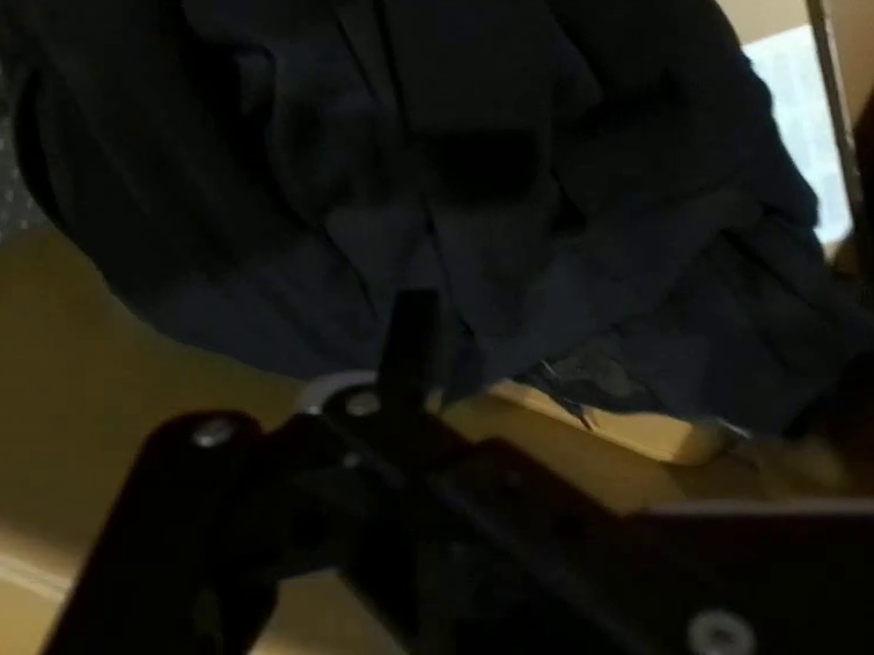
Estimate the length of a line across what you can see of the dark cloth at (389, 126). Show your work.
Physical size ≈ 36.9 cm
Edge pixels: (19, 126), (773, 126)
Apparent size = 773 − 19 = 754 px
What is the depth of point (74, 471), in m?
0.379
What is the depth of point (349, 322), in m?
0.414
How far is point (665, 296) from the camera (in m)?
0.420
